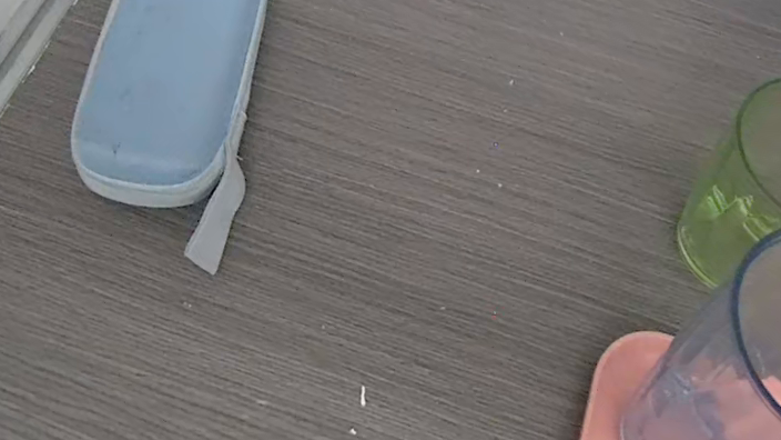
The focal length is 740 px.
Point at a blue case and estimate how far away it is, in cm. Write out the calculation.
Location: (166, 87)
Endpoints: (84, 81), (246, 102)
Apparent size = √((246 − 84)² + (102 − 81)²) = 163 px
Actual size ≈ 8.5 cm
Depth = focal length × actual size / apparent size = 740 × 8.5 / 163 = 38.6 cm
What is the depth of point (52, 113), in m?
0.428
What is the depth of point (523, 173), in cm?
44.5
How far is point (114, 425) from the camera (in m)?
0.360
